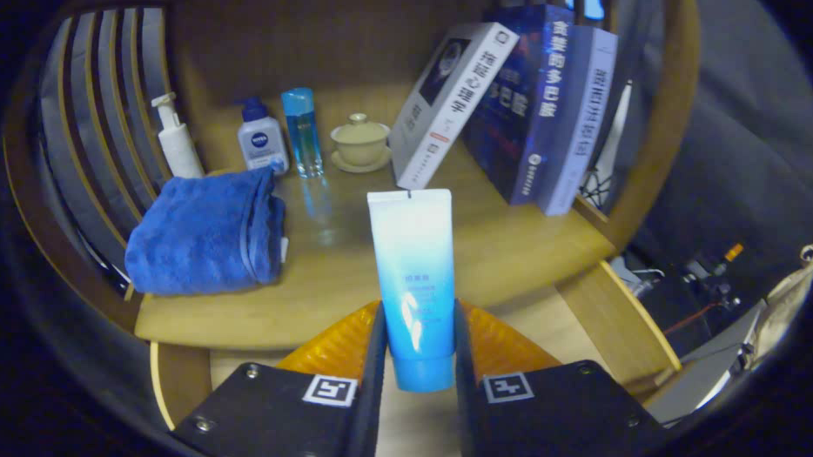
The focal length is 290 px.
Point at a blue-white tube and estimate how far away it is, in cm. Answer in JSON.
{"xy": [412, 283], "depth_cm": 12.0}
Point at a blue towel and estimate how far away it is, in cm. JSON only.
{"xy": [207, 234], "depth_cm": 19.8}
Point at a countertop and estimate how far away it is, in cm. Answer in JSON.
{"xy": [346, 283], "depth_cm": 24.1}
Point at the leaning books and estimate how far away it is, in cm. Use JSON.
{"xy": [527, 108], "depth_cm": 27.6}
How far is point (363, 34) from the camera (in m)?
0.351
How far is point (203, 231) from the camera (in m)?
0.199
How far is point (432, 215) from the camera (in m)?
0.121
